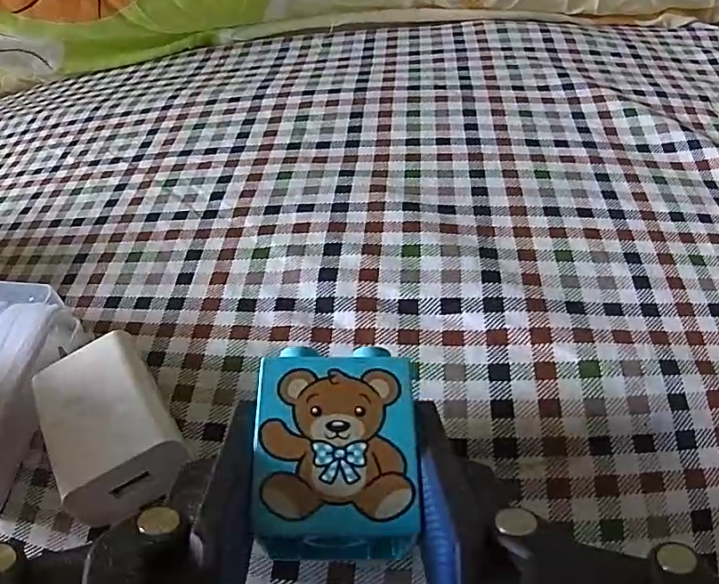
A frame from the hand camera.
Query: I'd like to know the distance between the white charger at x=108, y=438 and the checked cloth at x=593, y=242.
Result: around 17.2 centimetres
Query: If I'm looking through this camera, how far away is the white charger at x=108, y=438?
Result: around 12.8 centimetres
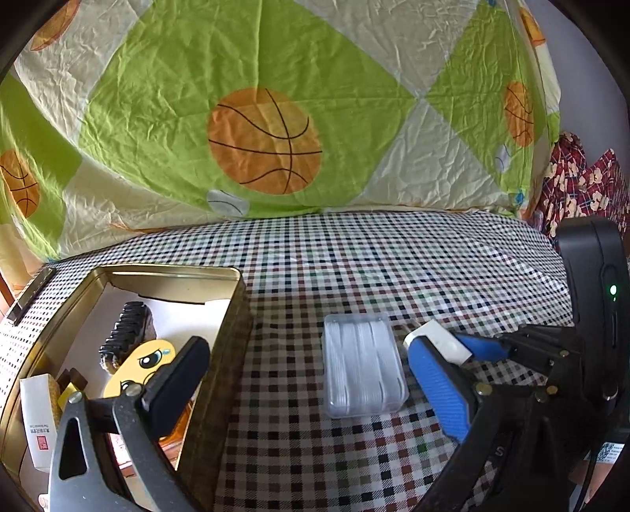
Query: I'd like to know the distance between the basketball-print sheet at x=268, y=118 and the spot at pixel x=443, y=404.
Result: around 33.6 centimetres
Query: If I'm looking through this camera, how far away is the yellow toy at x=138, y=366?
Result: around 11.0 centimetres
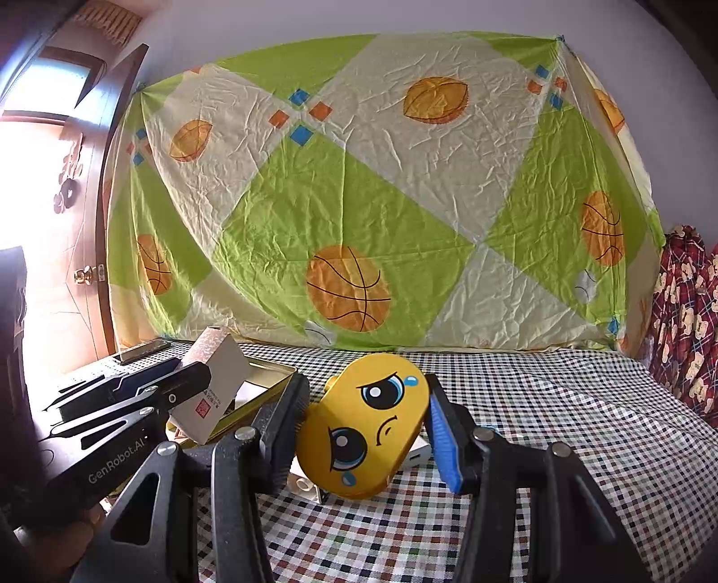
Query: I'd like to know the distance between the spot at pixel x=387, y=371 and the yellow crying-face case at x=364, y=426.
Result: around 2.5 centimetres
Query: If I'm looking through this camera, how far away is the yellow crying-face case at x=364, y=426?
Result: around 9.5 centimetres
